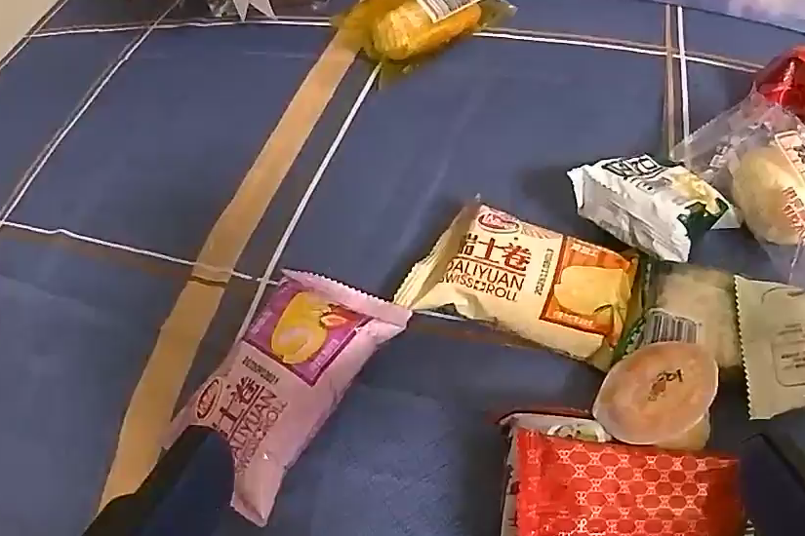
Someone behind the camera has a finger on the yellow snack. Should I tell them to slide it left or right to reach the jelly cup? Right.
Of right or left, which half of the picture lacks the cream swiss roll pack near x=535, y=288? Left.
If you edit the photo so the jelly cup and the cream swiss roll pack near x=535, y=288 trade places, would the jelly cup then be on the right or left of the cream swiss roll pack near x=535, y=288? Left.
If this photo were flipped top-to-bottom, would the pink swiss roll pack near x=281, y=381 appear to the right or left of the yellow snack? Left.
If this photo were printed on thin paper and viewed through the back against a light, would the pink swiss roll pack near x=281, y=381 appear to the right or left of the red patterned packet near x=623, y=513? Right.
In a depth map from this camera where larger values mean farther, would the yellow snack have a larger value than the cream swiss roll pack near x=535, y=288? Yes.
